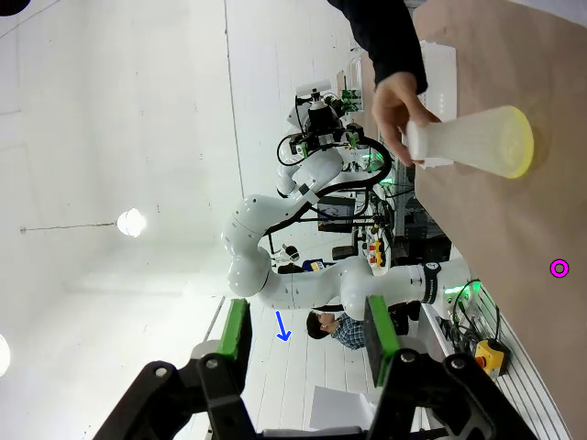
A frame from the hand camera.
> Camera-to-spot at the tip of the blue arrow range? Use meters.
2.69 m
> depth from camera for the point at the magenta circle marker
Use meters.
0.33 m
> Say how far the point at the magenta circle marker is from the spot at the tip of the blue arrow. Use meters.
2.56 m
